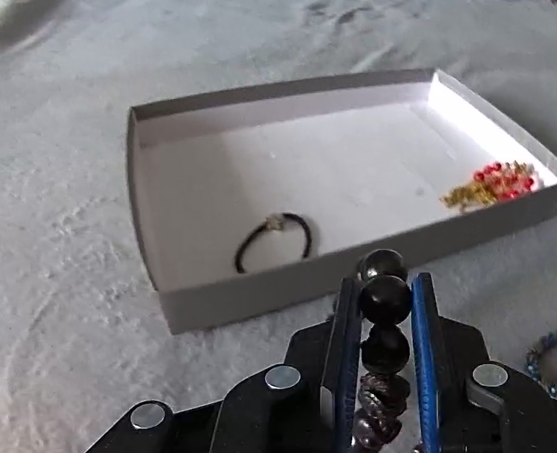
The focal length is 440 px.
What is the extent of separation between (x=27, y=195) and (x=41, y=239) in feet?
0.18

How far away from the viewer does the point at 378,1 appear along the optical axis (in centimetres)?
73.6

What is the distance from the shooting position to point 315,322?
236 millimetres

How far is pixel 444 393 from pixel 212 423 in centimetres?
4.2

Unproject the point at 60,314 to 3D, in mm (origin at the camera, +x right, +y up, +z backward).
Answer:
(-130, -52, -235)

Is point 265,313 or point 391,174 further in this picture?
point 391,174

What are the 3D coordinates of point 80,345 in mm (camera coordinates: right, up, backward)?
(-112, -66, -222)

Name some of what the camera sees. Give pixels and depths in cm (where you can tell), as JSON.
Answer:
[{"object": "black hair tie", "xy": [275, 242]}, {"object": "tray", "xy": [187, 298], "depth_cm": 20.7}, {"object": "grey bed", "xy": [29, 284], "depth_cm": 24.8}, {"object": "black bead bracelet", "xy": [383, 296]}]

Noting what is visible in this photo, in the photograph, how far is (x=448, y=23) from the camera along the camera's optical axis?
2.110 feet

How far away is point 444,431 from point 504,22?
2.787ft

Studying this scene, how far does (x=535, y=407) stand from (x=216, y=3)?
735mm

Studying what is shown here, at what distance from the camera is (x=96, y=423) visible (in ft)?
0.62

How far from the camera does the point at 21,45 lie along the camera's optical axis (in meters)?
0.52

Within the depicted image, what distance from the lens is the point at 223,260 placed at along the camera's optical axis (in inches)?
10.52

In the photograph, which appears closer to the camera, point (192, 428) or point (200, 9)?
point (192, 428)

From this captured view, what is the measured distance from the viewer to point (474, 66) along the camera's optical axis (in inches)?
20.05

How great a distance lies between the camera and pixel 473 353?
0.270ft

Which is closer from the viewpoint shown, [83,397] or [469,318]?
[83,397]
